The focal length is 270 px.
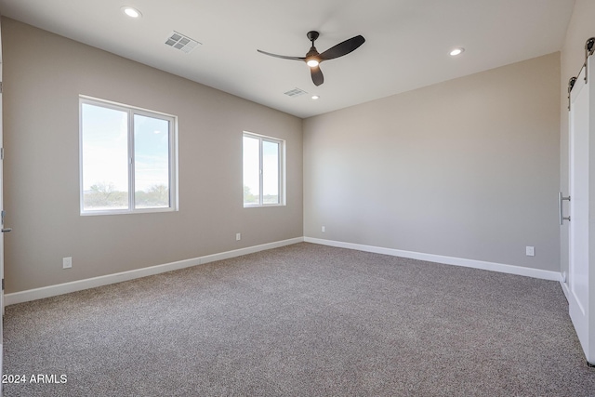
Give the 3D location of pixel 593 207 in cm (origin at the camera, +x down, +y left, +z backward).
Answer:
(6, -192, -172)

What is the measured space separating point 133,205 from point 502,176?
5199mm

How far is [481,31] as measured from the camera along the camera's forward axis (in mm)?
2918

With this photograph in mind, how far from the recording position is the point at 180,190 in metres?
4.12

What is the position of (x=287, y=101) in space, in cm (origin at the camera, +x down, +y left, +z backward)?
(-190, 19, -521)

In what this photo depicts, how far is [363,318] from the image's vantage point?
2447mm

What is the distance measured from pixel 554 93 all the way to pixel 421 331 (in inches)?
140

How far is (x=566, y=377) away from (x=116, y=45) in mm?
5072

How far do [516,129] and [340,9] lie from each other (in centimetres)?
295

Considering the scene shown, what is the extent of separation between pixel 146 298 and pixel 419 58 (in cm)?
445

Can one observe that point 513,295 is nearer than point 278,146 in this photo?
Yes

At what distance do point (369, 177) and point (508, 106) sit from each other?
2.30 metres

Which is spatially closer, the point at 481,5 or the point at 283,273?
the point at 481,5

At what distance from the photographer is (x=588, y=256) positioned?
69.5 inches

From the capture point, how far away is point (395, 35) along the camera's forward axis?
300 cm

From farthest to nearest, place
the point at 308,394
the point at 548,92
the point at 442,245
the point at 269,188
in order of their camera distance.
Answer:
the point at 269,188 → the point at 442,245 → the point at 548,92 → the point at 308,394

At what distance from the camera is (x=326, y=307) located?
2.70 metres

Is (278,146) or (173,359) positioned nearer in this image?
(173,359)

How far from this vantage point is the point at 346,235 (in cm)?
557

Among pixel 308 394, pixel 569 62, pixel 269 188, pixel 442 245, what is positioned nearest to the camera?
pixel 308 394

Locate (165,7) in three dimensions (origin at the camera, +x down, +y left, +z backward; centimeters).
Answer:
(-184, 128, -257)

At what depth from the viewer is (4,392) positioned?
1.52 meters

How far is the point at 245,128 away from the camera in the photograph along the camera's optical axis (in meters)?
5.11
